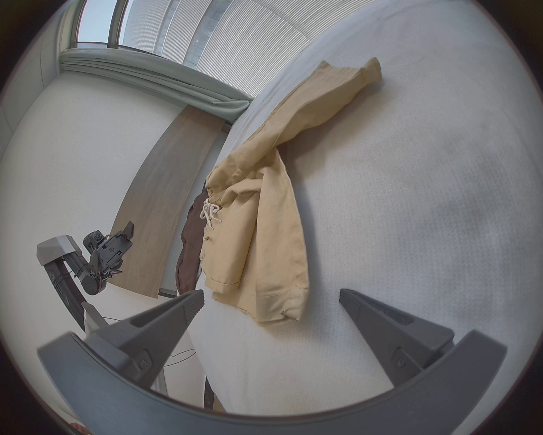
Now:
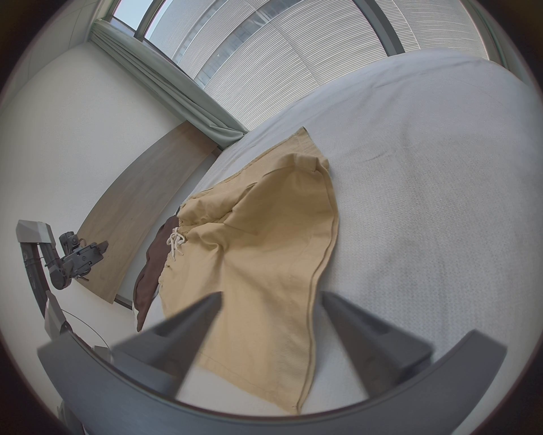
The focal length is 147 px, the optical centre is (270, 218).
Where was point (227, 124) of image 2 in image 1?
[231, 96]
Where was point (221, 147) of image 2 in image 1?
[230, 121]
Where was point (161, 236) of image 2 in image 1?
[192, 215]
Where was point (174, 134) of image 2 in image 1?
[180, 121]
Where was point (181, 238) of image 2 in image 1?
[215, 207]
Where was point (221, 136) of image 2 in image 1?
[227, 109]
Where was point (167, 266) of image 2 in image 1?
[206, 239]
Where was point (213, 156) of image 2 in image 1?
[223, 133]
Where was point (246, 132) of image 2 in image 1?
[252, 99]
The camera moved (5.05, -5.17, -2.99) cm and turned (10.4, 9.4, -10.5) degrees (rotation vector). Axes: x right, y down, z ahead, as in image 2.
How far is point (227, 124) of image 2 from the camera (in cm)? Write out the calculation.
Same point in image 1: (231, 96)
Lens distortion: too large to triangulate
Estimated depth: about 108.7 cm
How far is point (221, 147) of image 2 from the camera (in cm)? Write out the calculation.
Same point in image 1: (230, 121)
Lens distortion: too large to triangulate
Estimated depth: about 126.5 cm
